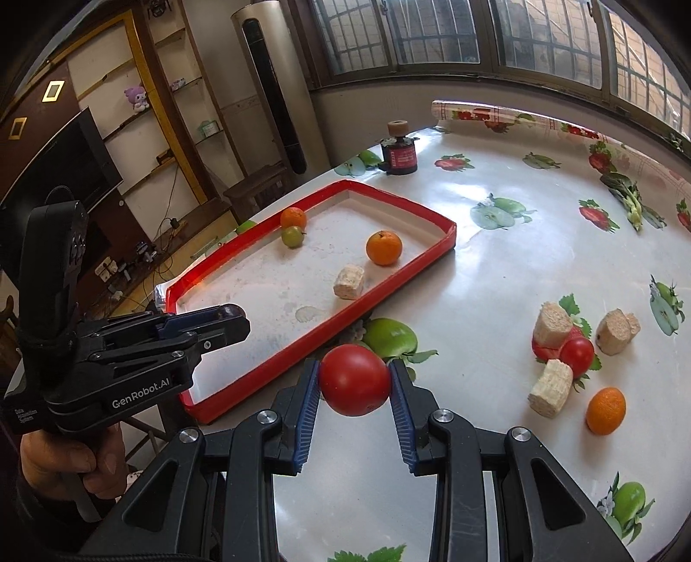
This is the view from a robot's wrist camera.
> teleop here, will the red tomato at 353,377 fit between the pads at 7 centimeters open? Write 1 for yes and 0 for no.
1
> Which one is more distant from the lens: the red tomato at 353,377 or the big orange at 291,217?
big orange
